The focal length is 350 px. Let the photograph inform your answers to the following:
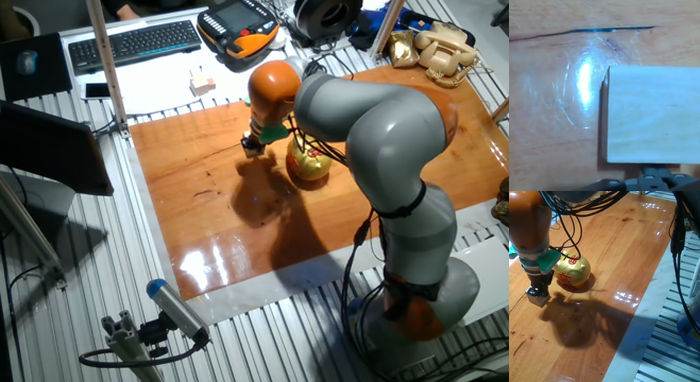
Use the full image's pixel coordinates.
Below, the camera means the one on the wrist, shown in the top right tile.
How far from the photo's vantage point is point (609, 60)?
26.6 cm

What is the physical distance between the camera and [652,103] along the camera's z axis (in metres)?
0.192

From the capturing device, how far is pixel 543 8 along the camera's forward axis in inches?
10.51

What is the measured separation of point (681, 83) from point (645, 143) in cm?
3.9

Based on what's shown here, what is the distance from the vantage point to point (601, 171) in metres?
0.256

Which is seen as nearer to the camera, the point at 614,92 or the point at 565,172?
the point at 614,92

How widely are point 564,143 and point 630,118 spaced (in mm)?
82

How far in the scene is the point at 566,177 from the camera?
0.830ft

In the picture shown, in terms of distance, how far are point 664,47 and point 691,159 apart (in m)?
0.110

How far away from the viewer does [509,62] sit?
26.0 cm

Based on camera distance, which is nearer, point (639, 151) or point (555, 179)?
point (639, 151)

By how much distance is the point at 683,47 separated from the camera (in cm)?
27.2

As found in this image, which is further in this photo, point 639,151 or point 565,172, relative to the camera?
point 565,172

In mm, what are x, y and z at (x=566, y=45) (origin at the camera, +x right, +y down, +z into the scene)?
(-29, -38, 265)

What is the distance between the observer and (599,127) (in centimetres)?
25.9

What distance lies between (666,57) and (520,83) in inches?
4.48

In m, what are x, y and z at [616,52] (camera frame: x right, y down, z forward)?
(0.009, -0.033, 0.267)
